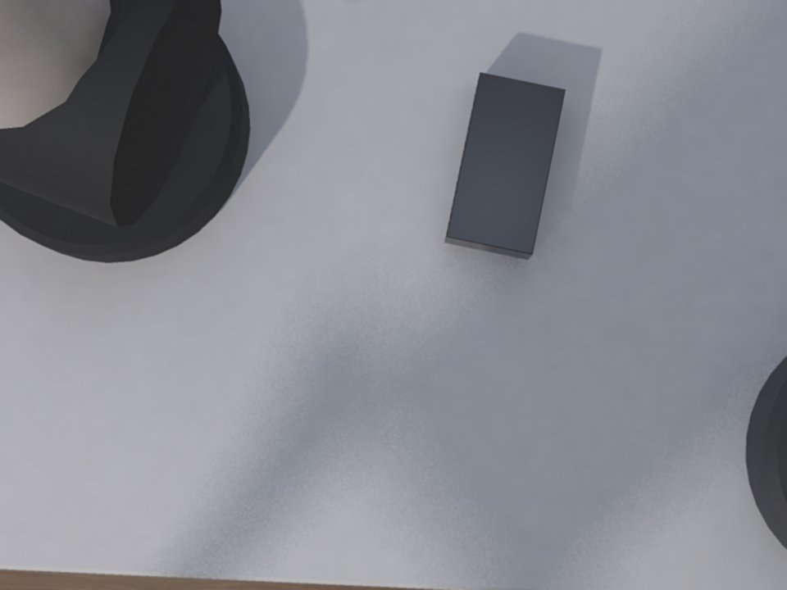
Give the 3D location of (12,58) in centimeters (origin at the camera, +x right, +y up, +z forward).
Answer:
(-10.1, 6.3, 33.3)

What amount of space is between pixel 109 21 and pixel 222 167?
5.26 inches

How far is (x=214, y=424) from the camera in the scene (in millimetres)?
533

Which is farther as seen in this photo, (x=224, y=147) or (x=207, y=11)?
(x=224, y=147)

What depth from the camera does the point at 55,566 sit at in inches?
20.79

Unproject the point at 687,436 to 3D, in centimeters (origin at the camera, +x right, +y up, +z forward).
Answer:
(12.4, -6.0, 53.2)

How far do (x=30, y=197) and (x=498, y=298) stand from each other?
197 mm

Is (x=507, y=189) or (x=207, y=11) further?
(x=507, y=189)

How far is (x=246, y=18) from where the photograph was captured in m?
0.55

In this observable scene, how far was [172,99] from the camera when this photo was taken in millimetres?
424

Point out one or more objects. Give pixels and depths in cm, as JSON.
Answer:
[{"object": "block", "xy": [505, 165], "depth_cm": 52.1}]

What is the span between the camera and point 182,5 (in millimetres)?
393

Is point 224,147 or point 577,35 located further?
point 577,35

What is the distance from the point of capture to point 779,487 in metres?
0.50

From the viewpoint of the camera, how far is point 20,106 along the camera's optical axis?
14.52 inches

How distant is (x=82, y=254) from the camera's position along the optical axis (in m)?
0.51

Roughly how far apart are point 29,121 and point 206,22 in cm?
7.8

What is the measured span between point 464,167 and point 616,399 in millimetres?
118
